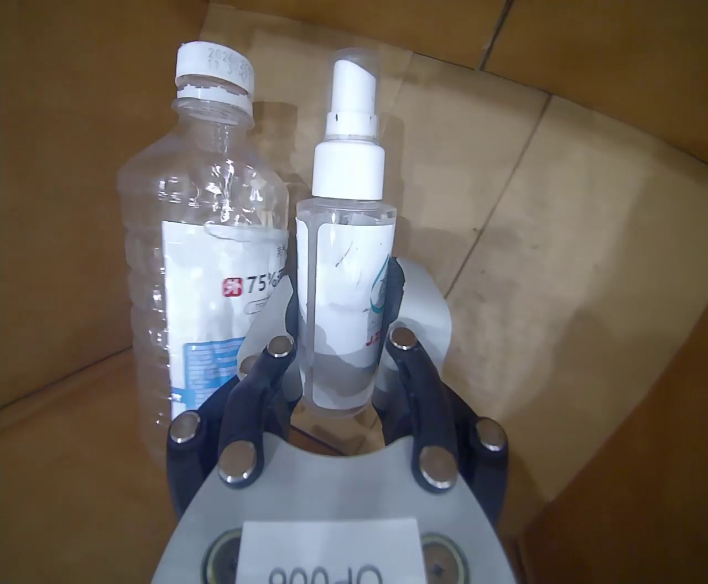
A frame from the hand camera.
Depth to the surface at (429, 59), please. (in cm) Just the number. 10.9
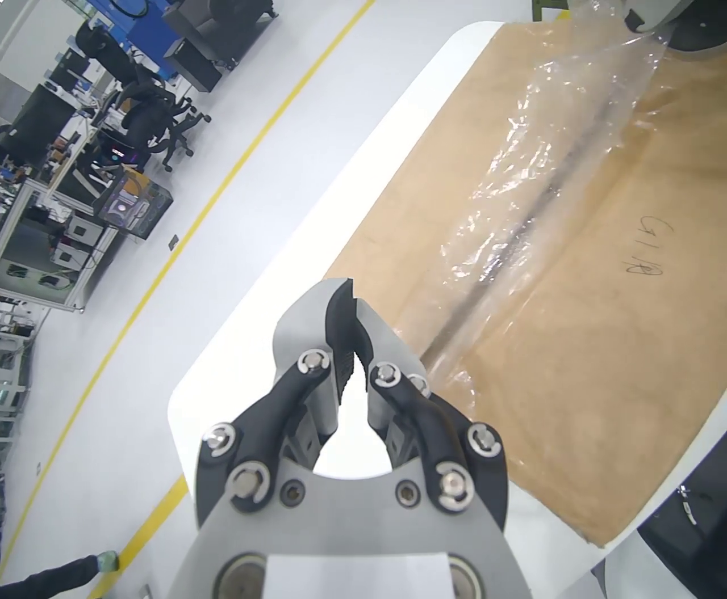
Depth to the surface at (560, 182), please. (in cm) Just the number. 16.3
